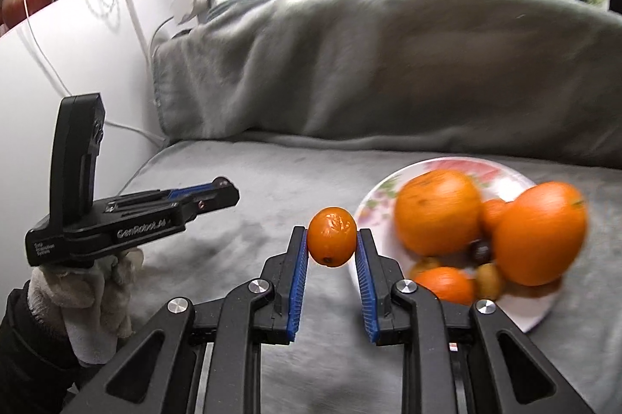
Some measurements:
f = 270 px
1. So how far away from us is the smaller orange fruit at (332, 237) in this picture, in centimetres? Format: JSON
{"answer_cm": 11.1}
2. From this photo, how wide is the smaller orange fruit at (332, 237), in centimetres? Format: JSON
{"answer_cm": 2.2}
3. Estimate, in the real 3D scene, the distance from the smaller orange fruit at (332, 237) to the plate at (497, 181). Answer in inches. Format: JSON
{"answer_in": 7.4}
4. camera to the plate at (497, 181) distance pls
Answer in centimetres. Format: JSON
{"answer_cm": 21.2}
